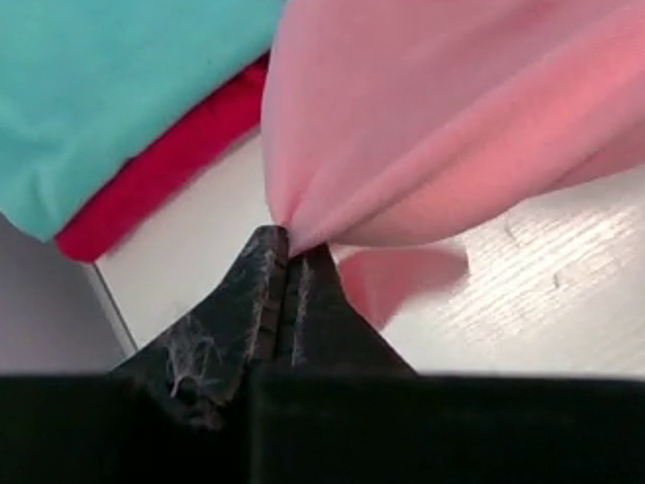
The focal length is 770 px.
depth reading for the crimson red t-shirt near x=167, y=169 ... 51.3cm
measured depth of pixel x=224, y=251 ... 53.9cm
deeper of the mint-teal t-shirt near x=99, y=12 and pixel x=118, y=426 ... The mint-teal t-shirt near x=99, y=12
the mint-teal t-shirt near x=99, y=12 → the crimson red t-shirt near x=167, y=169 length ... 11.4cm
